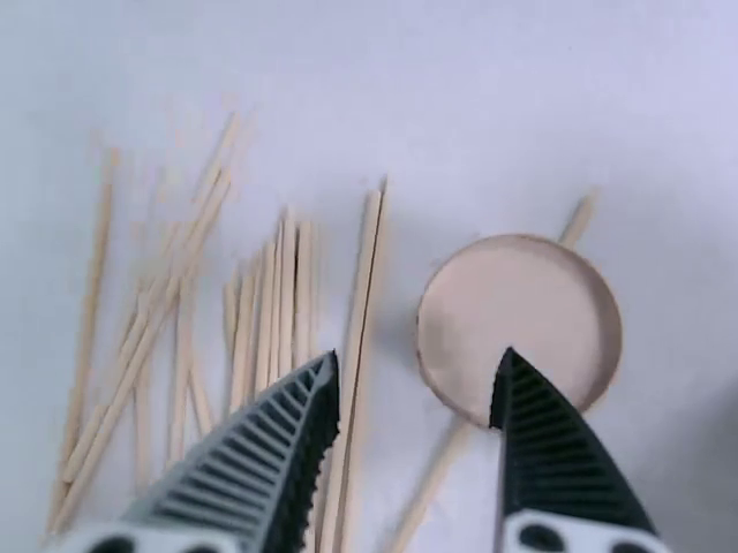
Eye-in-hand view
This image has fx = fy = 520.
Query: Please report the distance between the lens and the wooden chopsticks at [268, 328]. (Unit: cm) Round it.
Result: 25
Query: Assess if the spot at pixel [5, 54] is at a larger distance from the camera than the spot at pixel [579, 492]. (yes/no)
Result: Yes
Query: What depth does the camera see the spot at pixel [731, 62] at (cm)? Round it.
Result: 23
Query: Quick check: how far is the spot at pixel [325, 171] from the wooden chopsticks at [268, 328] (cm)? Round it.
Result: 8
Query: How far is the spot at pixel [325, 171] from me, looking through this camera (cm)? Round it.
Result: 25
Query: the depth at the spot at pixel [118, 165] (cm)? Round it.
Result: 27
